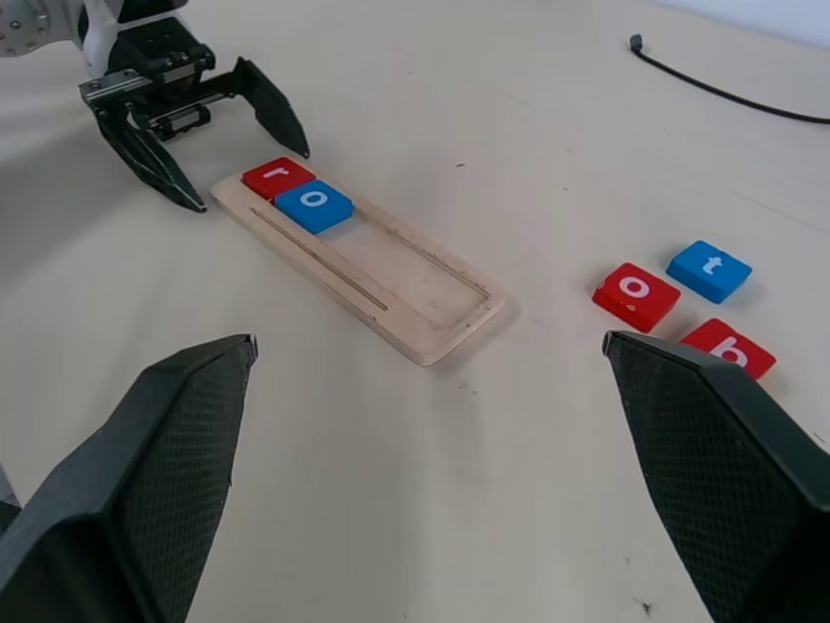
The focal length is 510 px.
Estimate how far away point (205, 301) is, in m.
0.26
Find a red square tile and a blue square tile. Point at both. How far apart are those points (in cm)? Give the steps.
Red square tile: at (638, 297), depth ≈ 25.2 cm
Blue square tile: at (704, 269), depth ≈ 26.9 cm
Gap across the image ≈ 4.6 cm
Depth gap = 26.9 − 25.2 = 1.7 cm
Straight-line distance = √(gap across the image² + depth gap²) = √(4.6² + 1.7²) = 4.9 cm
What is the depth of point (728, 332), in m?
0.24
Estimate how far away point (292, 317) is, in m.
0.25
